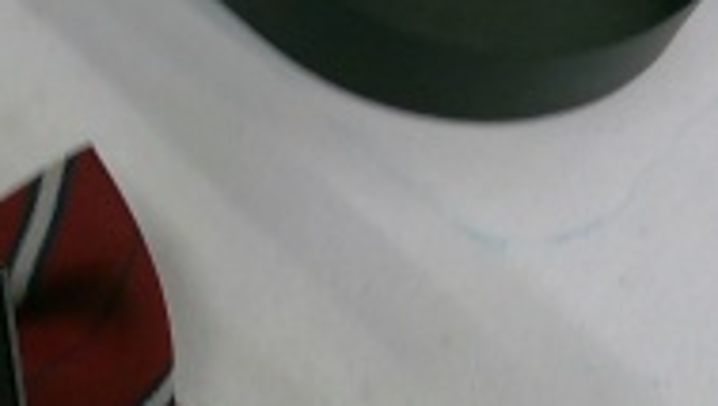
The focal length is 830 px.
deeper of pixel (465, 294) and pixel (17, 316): pixel (465, 294)
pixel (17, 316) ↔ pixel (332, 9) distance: 9.7 centimetres
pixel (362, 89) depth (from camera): 21.4 centimetres
